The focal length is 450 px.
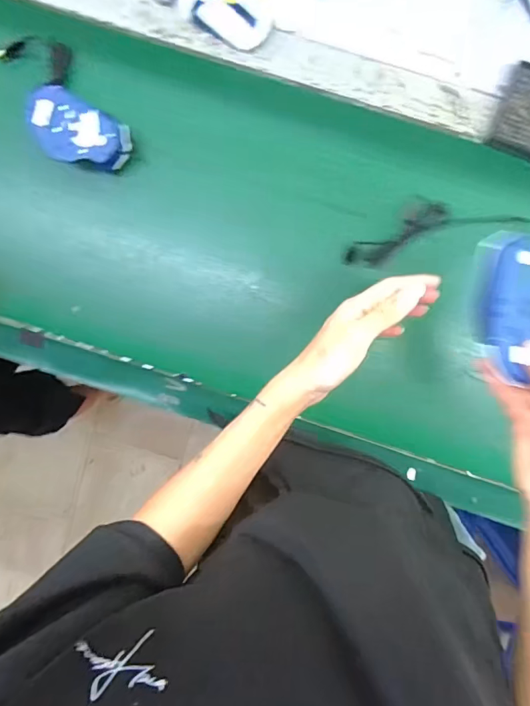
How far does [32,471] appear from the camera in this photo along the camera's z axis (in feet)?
4.640

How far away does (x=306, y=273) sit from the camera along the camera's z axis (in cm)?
60.4

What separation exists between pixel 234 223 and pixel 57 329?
28.9 centimetres

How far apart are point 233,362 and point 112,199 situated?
260 millimetres

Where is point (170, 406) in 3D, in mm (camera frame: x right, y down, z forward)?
(-130, 76, 629)

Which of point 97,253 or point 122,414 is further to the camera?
point 122,414

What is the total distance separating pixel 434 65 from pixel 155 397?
0.550m

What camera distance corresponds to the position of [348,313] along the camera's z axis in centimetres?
37.8

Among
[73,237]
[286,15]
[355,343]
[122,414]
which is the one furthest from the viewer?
[122,414]

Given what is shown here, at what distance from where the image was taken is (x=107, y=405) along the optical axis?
143.4 centimetres

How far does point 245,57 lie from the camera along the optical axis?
0.570 metres

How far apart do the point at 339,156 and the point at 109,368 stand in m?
0.414

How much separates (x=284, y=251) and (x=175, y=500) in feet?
1.166

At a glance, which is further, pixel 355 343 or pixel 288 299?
pixel 288 299

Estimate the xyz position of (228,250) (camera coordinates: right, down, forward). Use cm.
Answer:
(-4.7, -13.3, 60.1)

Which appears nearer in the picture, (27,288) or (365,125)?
(365,125)

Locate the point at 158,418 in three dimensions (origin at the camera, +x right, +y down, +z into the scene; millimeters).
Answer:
(-349, 219, 1492)

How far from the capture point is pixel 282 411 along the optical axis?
0.377 m

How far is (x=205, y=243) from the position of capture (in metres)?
0.600

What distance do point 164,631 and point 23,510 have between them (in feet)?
4.827

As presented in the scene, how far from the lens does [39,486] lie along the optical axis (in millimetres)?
1439

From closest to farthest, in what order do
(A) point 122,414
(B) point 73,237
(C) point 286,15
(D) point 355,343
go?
(D) point 355,343, (C) point 286,15, (B) point 73,237, (A) point 122,414

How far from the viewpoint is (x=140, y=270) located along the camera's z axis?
2.029 feet
